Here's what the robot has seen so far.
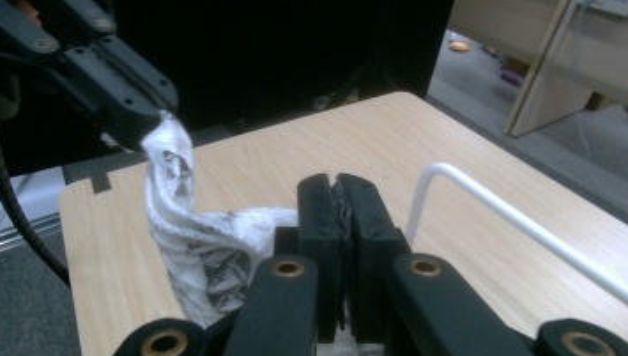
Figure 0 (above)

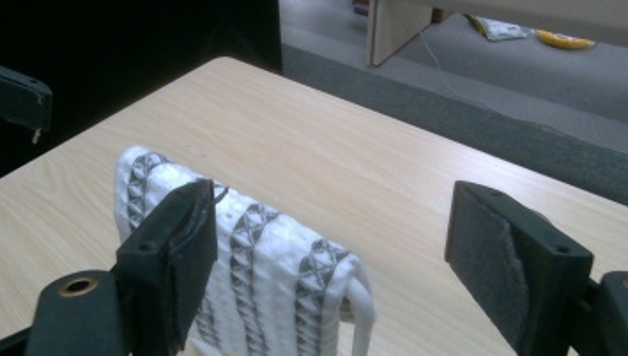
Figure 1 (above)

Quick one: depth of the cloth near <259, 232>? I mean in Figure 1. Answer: 15.9 centimeters
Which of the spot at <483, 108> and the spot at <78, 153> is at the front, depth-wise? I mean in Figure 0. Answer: The spot at <78, 153>
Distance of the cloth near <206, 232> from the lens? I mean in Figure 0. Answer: 10.7 centimeters
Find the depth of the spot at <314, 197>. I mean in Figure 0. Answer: 9.4 centimeters
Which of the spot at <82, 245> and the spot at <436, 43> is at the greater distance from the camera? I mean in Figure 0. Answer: The spot at <436, 43>
